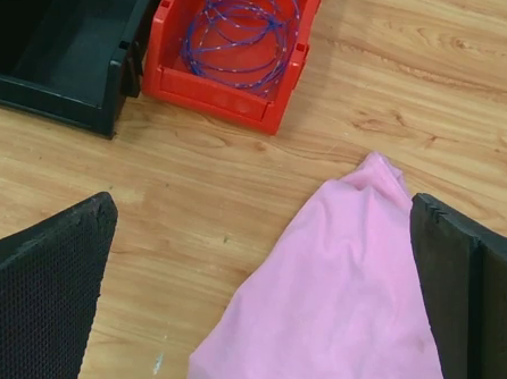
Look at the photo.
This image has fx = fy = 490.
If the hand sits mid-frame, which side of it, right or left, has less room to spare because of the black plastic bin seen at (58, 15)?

Left

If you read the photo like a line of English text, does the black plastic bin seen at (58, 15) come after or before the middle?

Before

